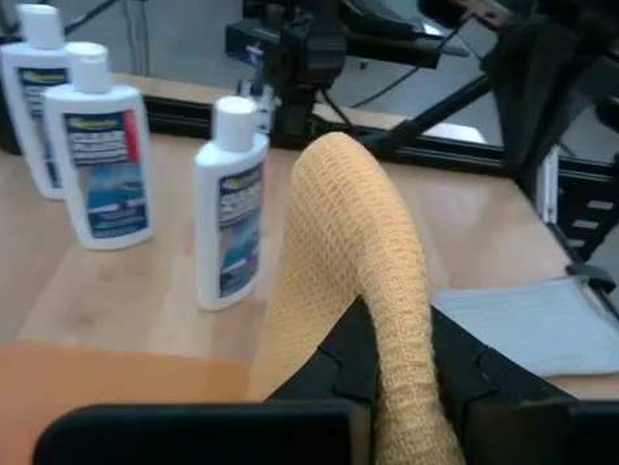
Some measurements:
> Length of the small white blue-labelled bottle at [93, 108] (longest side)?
From one end to the other, the small white blue-labelled bottle at [93, 108] is roughly 17.7cm.
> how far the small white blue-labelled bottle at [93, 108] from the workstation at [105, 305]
The distance of the small white blue-labelled bottle at [93, 108] from the workstation at [105, 305] is about 15.8cm.
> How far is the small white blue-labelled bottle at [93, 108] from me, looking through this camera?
The picture puts the small white blue-labelled bottle at [93, 108] at a depth of 31.0cm.
